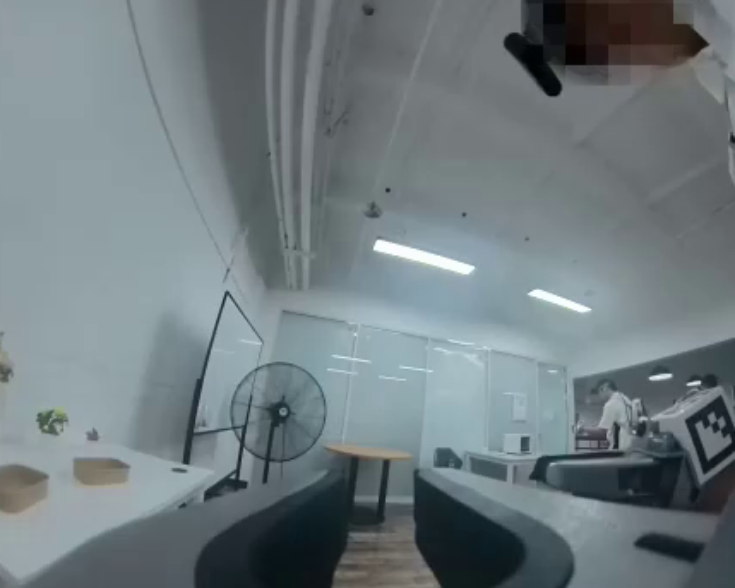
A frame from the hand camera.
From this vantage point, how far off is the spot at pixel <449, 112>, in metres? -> The camera is 2.431 metres from the spot at pixel <449, 112>.
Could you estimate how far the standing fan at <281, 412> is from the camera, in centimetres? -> Estimated at 188.4 centimetres.
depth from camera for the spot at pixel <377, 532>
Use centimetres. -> I'd say 176.5 centimetres.
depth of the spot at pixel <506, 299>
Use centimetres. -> Around 465.7 centimetres.
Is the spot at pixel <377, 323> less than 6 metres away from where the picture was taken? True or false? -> true
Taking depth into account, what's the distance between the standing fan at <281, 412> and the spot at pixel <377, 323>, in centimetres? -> That's roughly 227.6 centimetres.
